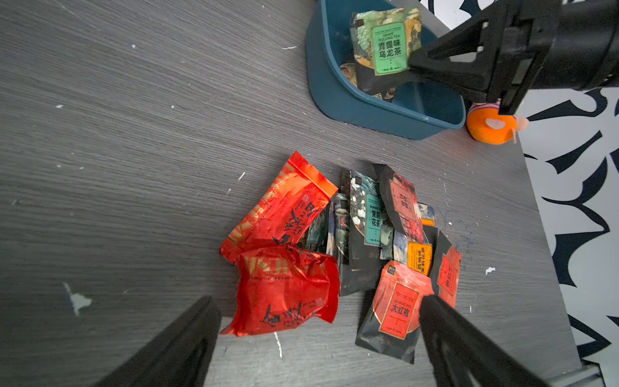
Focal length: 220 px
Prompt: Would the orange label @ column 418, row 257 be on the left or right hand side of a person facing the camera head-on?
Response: left

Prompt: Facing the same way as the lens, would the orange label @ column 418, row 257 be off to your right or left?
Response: right

